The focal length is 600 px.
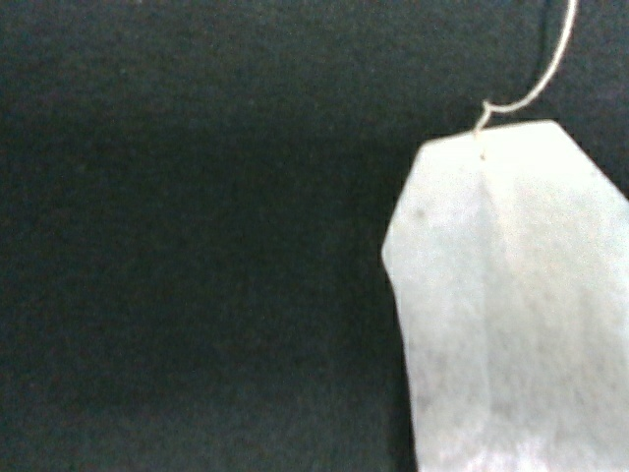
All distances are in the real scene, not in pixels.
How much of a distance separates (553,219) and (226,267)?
54mm

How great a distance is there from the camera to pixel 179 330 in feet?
0.34

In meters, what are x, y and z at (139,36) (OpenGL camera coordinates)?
(-0.030, 0.034, -0.103)

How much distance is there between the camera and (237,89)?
103 mm

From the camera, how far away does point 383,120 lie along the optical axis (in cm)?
10.2

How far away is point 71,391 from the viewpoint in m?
0.10

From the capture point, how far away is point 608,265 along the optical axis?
91 millimetres

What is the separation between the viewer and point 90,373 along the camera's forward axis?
10.3cm

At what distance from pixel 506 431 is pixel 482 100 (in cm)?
5.3

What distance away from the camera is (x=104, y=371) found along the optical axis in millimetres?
103

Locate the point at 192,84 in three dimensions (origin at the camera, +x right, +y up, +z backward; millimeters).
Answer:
(-21, 26, -103)

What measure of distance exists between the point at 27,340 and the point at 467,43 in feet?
0.30

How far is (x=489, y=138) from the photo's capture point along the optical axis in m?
0.10

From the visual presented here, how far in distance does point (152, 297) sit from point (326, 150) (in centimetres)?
3.9

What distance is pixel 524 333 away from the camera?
9.2 centimetres

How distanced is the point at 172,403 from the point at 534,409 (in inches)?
2.31

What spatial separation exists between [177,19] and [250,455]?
0.07 m

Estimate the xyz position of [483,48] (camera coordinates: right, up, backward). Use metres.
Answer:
(0.028, 0.032, -0.102)
